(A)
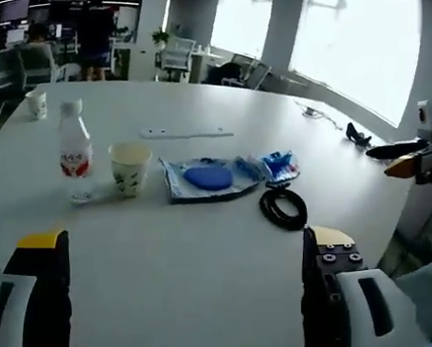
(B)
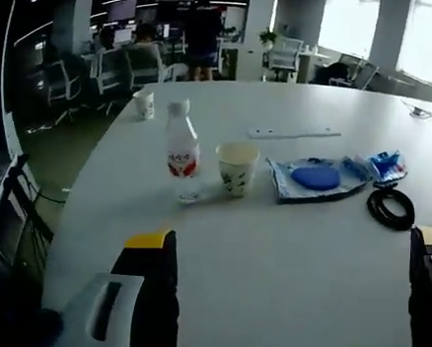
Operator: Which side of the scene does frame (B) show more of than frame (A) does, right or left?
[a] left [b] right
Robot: a
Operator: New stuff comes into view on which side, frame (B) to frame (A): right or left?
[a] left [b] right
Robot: b
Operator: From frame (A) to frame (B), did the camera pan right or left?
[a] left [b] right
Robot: a
